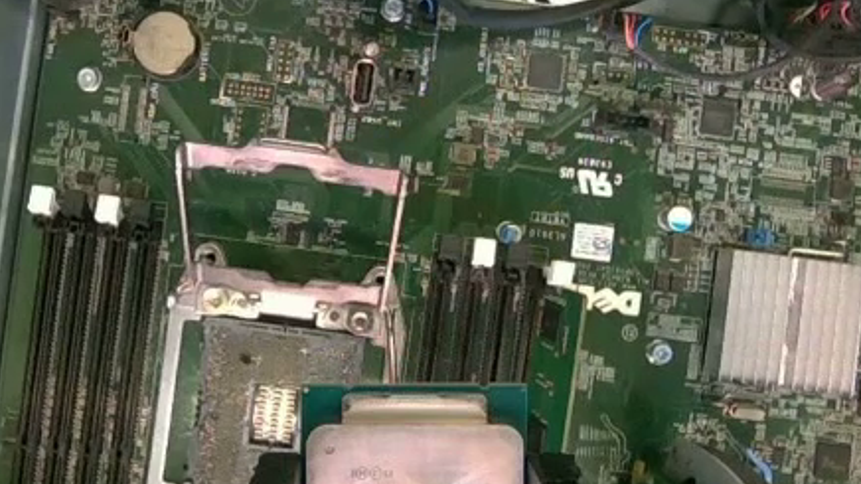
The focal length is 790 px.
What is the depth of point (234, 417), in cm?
24.8
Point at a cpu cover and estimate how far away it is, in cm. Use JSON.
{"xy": [299, 162], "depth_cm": 25.1}
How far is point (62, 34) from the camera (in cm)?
25.4
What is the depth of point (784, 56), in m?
0.25
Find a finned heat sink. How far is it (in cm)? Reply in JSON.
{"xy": [786, 317], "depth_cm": 24.4}
